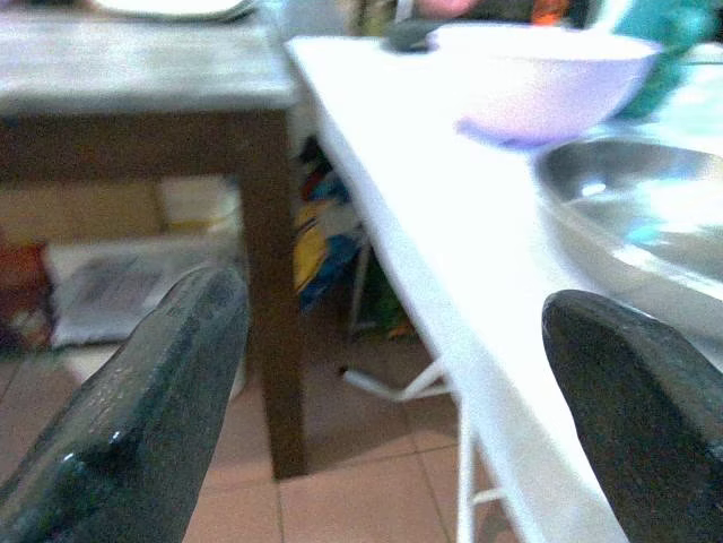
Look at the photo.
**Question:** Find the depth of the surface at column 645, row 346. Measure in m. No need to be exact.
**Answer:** Roughly 0.07 m.

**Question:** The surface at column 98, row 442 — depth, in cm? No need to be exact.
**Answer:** Roughly 5 cm.

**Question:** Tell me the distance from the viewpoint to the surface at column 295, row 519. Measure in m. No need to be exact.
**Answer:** Roughly 0.80 m.

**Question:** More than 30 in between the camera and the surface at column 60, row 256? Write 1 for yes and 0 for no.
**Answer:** 1

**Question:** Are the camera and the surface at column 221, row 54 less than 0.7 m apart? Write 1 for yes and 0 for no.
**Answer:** 1

